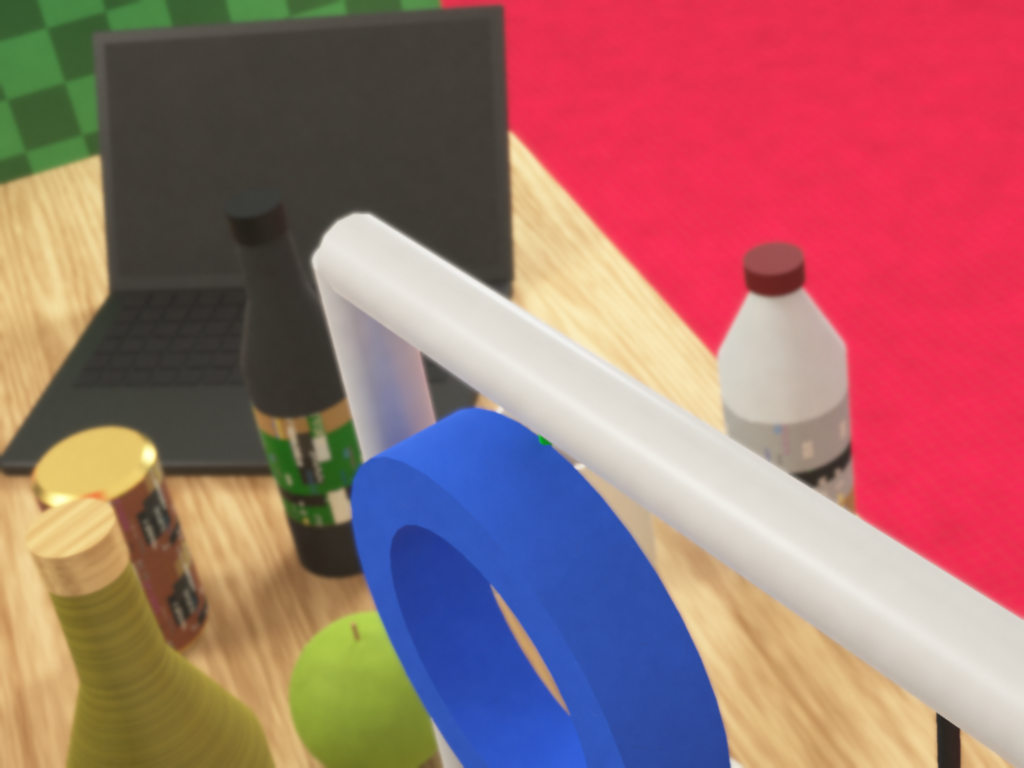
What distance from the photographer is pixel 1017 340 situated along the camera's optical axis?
225.8cm

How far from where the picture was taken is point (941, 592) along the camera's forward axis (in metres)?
0.271

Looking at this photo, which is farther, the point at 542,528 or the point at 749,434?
the point at 749,434

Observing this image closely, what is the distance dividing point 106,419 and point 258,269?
29.6 centimetres

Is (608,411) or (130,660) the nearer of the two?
(608,411)

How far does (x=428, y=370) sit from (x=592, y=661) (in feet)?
2.634

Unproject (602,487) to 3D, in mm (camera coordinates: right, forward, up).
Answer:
(47, 906, -53)

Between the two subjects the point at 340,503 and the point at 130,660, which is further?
the point at 340,503

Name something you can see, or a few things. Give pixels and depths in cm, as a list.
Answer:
- laptop (302, 135): 123.9 cm

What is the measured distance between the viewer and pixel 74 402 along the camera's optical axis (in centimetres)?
117.3

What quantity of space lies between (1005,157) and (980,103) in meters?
0.180

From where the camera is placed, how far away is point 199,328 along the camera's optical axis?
1223 millimetres

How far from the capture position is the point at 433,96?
1213 mm

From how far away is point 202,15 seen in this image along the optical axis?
1475mm

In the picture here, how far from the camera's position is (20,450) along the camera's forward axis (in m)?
1.137

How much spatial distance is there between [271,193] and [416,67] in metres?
0.342

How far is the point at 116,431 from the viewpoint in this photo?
3.084ft

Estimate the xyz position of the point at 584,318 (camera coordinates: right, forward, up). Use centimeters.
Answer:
(4.9, 118.1, 4.4)
